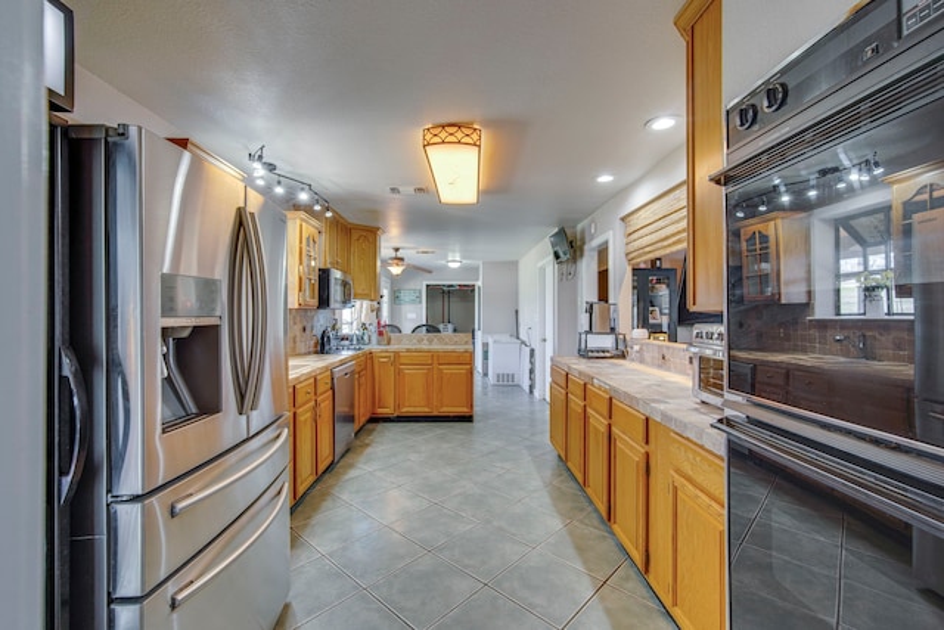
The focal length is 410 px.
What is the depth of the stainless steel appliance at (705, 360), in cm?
161.5
